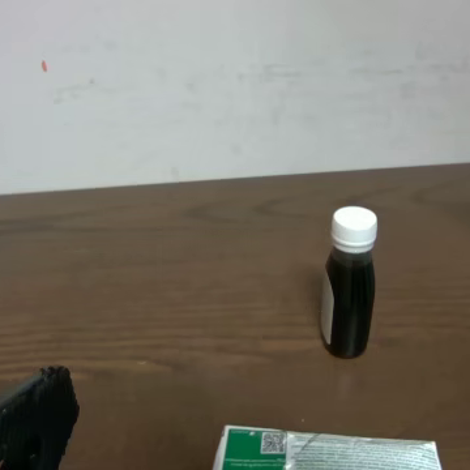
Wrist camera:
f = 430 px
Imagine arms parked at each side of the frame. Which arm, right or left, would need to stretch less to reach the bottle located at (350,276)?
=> right
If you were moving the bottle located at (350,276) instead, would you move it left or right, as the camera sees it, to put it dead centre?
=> left
